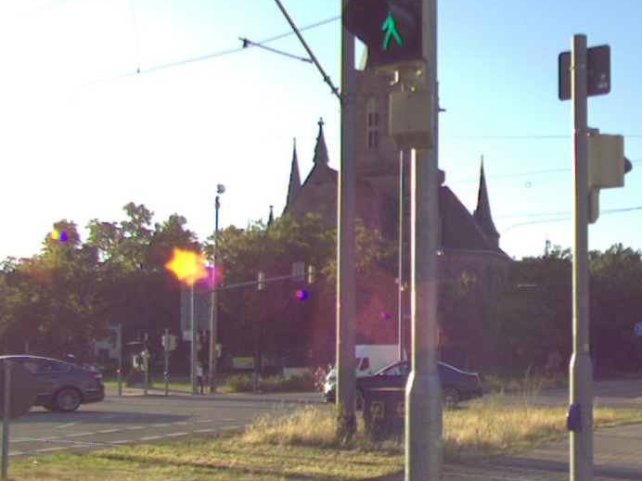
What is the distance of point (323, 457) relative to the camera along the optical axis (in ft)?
41.4

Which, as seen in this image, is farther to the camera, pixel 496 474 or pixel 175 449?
pixel 175 449

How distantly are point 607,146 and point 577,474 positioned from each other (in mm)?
5013

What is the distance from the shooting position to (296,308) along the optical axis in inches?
3183

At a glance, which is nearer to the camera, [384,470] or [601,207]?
[601,207]

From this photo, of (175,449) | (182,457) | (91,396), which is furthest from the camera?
(91,396)

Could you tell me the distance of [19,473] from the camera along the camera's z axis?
426 inches

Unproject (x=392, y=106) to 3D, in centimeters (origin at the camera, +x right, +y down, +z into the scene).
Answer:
(31, -54, 392)

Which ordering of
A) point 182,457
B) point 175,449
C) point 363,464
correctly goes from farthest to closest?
point 175,449, point 182,457, point 363,464

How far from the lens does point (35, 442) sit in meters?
16.7

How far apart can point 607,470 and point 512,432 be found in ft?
12.6

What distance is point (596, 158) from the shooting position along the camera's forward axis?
255 inches

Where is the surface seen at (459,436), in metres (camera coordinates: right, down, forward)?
(2.09, 2.83, 13.52)

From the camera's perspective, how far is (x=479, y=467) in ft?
36.3

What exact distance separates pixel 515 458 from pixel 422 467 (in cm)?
137

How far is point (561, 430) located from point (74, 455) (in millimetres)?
7928

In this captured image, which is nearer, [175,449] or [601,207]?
[601,207]

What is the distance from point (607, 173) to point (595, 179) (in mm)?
94

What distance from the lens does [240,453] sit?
13.7 m

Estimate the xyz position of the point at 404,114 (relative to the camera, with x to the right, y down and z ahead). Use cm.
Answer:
(36, -50, 387)

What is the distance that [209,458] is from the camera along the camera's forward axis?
1289 cm

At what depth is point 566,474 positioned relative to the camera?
1021 cm

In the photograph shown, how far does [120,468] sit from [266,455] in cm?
241
